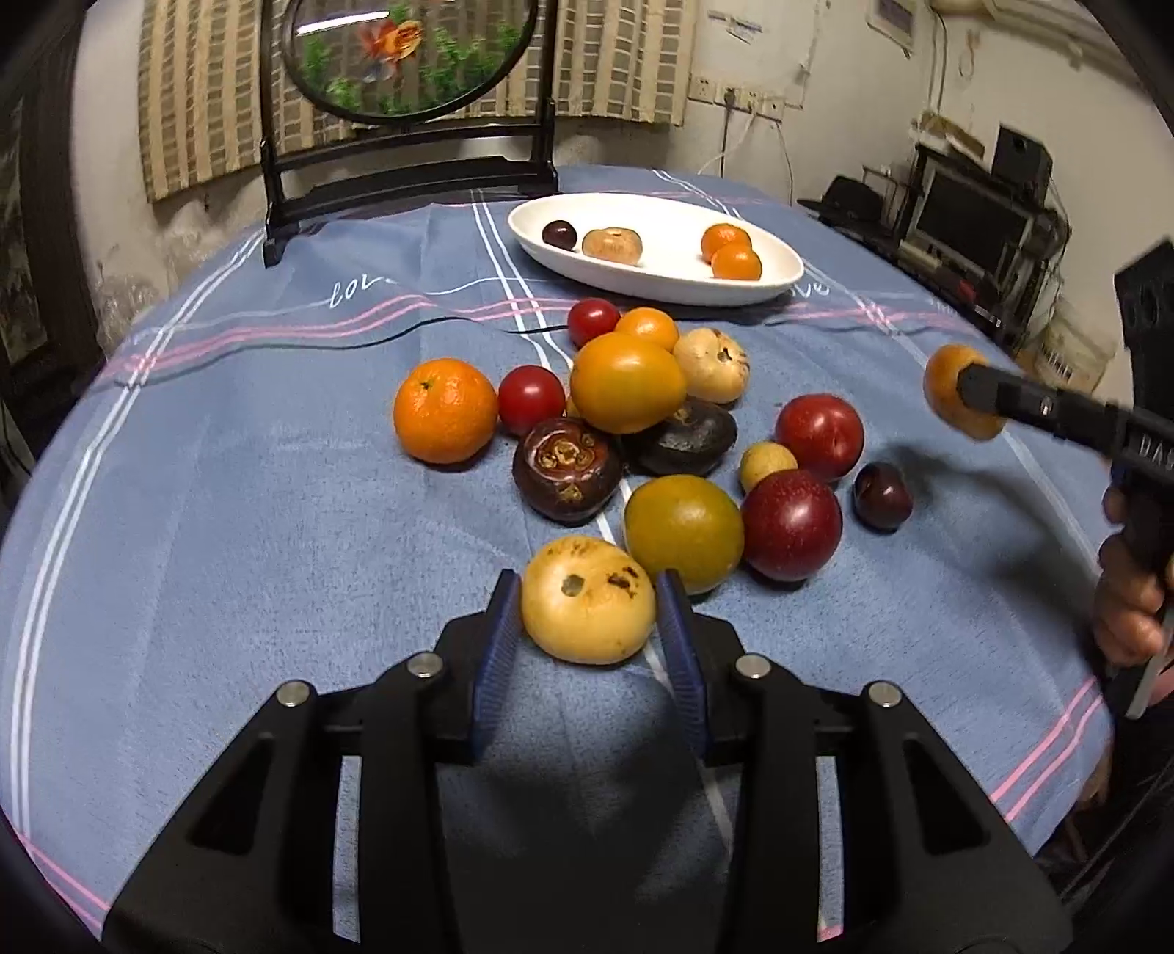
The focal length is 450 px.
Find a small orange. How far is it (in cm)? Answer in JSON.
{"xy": [446, 405], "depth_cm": 16.7}
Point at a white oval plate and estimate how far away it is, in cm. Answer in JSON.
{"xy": [679, 263], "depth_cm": 35.8}
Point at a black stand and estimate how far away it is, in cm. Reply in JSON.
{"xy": [536, 177], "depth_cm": 48.5}
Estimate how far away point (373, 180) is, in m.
0.420
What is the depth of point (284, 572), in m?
0.135
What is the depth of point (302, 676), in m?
0.111
